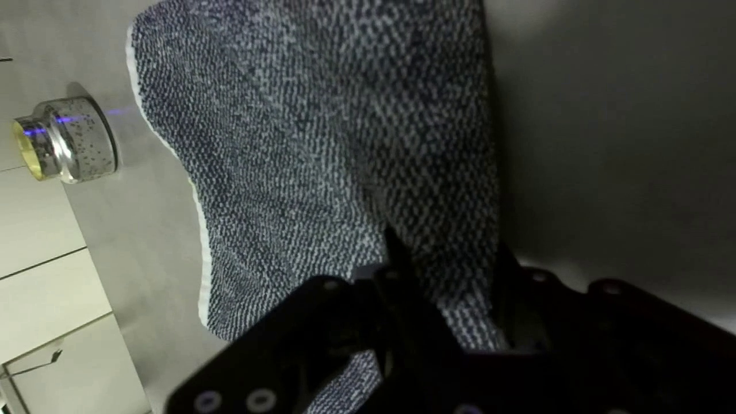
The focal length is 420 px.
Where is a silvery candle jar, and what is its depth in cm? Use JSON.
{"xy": [86, 138], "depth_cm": 39.4}
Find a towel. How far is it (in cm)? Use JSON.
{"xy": [275, 149], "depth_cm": 20.9}
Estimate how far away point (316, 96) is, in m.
0.18
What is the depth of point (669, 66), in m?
0.12
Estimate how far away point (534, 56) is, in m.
0.14
